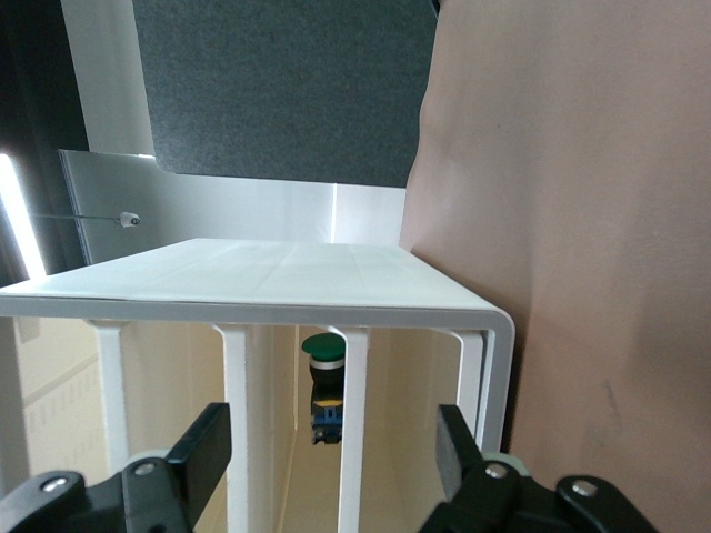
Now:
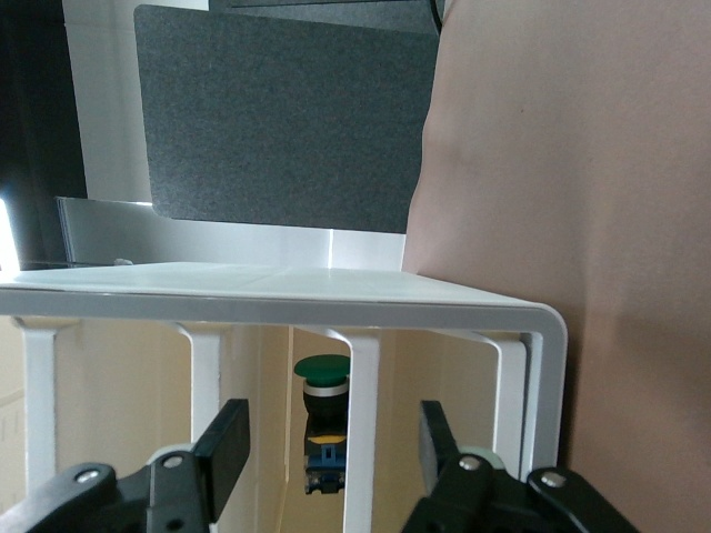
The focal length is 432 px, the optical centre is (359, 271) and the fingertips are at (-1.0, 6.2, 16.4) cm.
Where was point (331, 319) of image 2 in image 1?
[329, 320]
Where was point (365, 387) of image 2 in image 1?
[356, 371]
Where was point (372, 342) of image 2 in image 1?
[362, 336]
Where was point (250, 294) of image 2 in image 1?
[266, 301]
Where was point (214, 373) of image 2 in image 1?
[242, 360]
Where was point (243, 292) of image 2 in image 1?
[260, 299]
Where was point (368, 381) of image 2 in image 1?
[359, 366]
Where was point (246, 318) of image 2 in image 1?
[263, 319]
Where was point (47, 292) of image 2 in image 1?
[112, 301]
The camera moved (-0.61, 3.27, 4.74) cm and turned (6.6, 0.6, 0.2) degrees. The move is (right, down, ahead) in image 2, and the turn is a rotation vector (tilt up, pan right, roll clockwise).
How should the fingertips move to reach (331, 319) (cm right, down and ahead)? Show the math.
In image 1: (329, 320)
Lens distortion: small
Corrected for the turn = (329, 320) rotated by (-6.6, -0.6, -0.2) degrees = (324, 371)
Parallax in y = 371 - 319 = 52 px
Pixels from centre = 371 - 271 = 100 px
Depth = (focal length × move down - pixels from centre × move ahead) / parallax = (432 × 3.27 - 100 × 4.74) / 52 = (1412.64 - 474) / 52 = 938.64 / 52 = 18.1 cm
Right of the camera = (x - centre x) × depth / focal length = (331 - 359) × 18.1 / 432 = -1.2 cm
Down from the camera = (y - centre y) × depth / focal length = (319 - 271) × 18.1 / 432 = 2.0 cm
From the fingertips = (right, down, depth) - fingertips = (-1.2, 2.0, 18.1) - (-1.0, 6.2, 16.4) = (-0.2, -4.2, 1.7) cm
Is that point where the fingertips would close? no
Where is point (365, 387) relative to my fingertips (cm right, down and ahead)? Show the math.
In image 1: (356, 371)
Lens distortion: small
Corrected for the turn = (356, 371) rotated by (-6.6, -0.6, -0.2) degrees = (352, 425)
Parallax in y = 425 - 387 = 38 px
Pixels from centre = 425 - 271 = 154 px
Depth = (focal length × move down - pixels from centre × move ahead) / parallax = (432 × 3.27 - 154 × 4.74) / 38 = (1412.64 - 729.96) / 38 = 682.68 / 38 = 18.0 cm
Right of the camera = (x - centre x) × depth / focal length = (365 - 359) × 18.0 / 432 = 0.2 cm
Down from the camera = (y - centre y) × depth / focal length = (387 - 271) × 18.0 / 432 = 4.8 cm
From the fingertips = (right, down, depth) - fingertips = (0.2, 4.8, 18.0) - (-1.0, 6.2, 16.4) = (1.2, -1.4, 1.6) cm
Is that point where the fingertips would close? no
